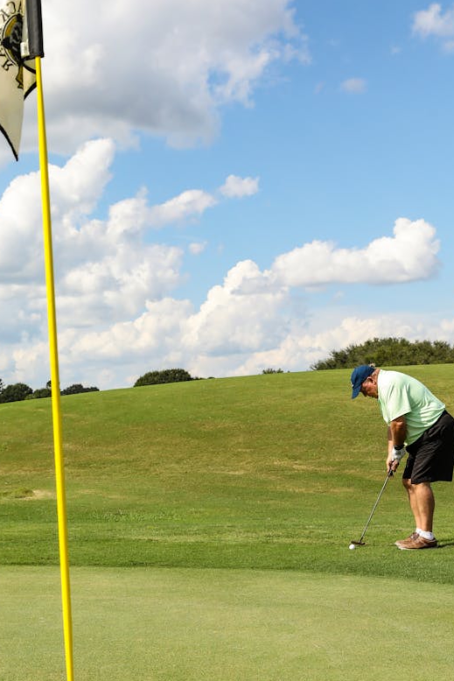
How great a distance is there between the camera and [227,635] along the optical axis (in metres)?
5.63

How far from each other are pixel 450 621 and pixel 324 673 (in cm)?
175

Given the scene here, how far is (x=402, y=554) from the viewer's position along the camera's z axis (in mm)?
9985

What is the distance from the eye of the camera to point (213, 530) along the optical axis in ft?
44.5

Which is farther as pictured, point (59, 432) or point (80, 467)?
point (80, 467)

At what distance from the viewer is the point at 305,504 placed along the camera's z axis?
911 inches

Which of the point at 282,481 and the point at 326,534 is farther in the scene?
the point at 282,481

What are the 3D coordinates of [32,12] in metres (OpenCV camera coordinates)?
(-0.86, -1.44, 4.05)

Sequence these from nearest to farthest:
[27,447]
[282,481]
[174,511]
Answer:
1. [174,511]
2. [282,481]
3. [27,447]

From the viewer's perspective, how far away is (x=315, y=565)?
9.29 metres

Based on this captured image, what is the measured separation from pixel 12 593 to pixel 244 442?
25328mm

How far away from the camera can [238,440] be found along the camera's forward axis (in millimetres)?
32767

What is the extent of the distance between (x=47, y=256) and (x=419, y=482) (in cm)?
761

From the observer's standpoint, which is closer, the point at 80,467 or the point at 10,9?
the point at 10,9

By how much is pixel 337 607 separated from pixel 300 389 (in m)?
34.1

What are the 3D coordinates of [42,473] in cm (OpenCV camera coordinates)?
(-603, 434, 2990)

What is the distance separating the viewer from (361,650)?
5.24m

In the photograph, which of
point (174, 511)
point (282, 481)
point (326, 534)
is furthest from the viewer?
point (282, 481)

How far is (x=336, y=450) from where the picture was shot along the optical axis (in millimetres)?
30932

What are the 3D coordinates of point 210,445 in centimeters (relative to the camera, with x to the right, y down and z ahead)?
(-59, 368, 3231)

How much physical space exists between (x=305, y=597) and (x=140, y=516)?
10.9m

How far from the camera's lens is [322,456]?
1193 inches

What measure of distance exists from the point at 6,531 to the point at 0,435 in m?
23.2
